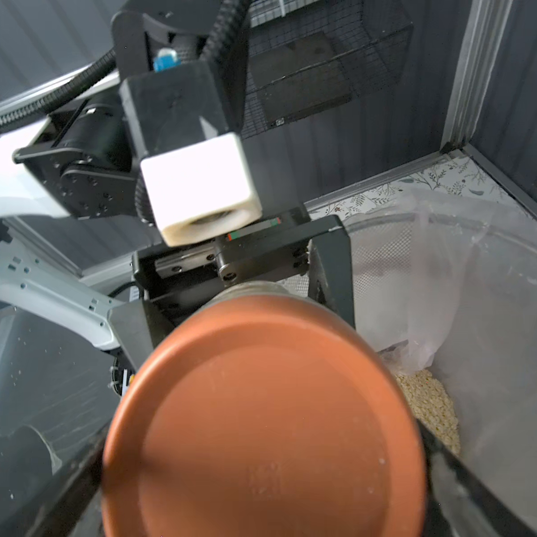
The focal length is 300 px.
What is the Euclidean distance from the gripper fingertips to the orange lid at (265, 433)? 26 mm
